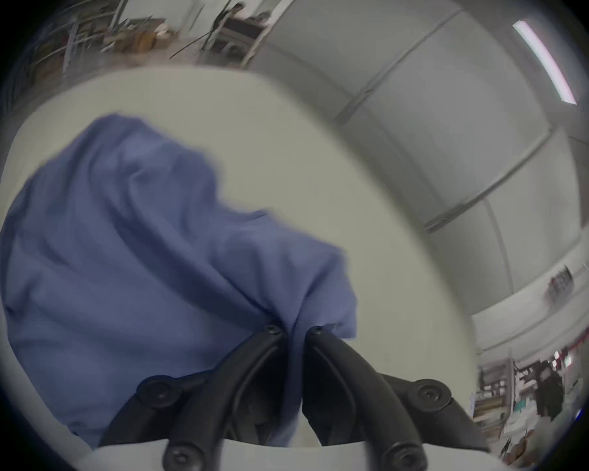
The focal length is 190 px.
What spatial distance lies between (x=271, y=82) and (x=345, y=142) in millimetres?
372

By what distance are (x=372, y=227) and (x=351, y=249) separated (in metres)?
0.131

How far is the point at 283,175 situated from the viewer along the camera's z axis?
0.978 feet

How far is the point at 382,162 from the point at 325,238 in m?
1.108

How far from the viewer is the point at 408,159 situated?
1010mm

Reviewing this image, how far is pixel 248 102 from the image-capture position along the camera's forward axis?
356 mm

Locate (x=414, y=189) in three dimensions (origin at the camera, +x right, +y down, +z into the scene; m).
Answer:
(0.824, -0.319, 1.081)

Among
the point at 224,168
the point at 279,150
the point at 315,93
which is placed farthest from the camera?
the point at 315,93

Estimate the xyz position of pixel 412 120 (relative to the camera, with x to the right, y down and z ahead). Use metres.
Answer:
(0.735, -0.727, 0.861)

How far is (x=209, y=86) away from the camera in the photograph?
0.301m

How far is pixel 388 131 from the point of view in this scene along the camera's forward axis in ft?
3.227

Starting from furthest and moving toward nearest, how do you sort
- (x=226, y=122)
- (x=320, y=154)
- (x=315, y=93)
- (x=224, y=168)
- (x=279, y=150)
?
(x=315, y=93) > (x=320, y=154) > (x=279, y=150) > (x=226, y=122) > (x=224, y=168)

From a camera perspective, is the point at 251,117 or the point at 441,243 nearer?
the point at 251,117

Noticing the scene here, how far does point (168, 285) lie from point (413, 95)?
1.389 metres

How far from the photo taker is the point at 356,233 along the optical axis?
1.149 ft

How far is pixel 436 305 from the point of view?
0.485 m

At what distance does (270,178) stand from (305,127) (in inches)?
11.57

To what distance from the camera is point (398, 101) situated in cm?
84.3

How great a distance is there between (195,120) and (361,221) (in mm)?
375

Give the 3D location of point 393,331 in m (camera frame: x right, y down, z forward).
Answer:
(0.189, 0.183, 0.291)

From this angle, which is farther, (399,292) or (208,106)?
(399,292)

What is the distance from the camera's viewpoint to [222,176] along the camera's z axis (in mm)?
225

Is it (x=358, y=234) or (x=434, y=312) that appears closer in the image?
(x=358, y=234)
